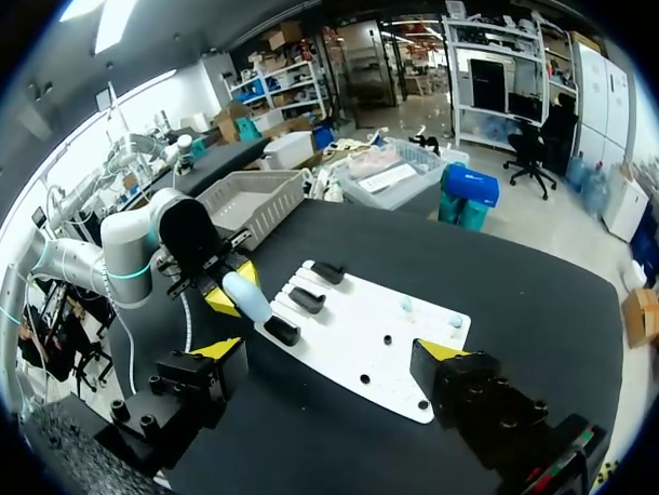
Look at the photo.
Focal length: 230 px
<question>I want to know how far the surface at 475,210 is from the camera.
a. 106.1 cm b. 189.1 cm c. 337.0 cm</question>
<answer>a</answer>
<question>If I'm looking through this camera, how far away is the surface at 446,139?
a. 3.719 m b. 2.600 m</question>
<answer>b</answer>
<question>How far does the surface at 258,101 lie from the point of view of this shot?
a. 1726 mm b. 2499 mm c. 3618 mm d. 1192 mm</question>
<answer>c</answer>
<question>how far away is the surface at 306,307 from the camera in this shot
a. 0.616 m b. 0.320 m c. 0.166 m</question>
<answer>b</answer>
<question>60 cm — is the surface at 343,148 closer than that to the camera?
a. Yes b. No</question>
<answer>b</answer>
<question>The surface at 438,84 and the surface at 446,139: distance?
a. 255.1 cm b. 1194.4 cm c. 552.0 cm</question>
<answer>a</answer>
